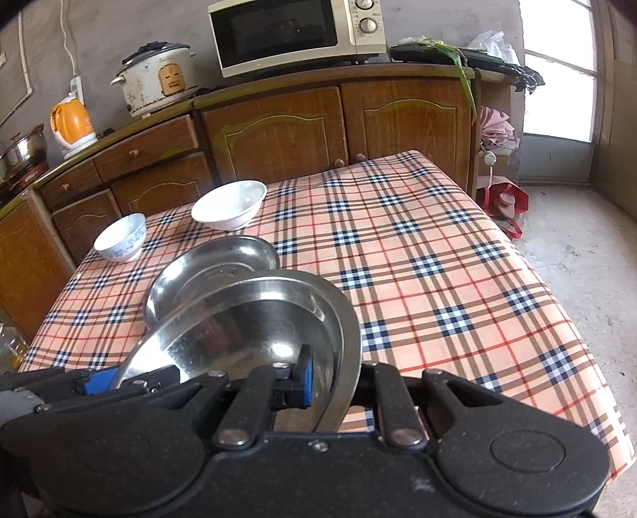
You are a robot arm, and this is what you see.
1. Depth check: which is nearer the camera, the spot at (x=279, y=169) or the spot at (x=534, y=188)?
the spot at (x=279, y=169)
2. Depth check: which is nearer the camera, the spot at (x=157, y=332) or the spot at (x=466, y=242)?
the spot at (x=157, y=332)
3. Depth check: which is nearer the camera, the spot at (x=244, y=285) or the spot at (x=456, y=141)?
the spot at (x=244, y=285)
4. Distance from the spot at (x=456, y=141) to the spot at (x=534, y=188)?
approx. 44.8 inches
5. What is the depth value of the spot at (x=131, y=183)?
approx. 31.0 inches
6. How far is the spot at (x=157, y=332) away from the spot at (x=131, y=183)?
approx. 33.9 inches
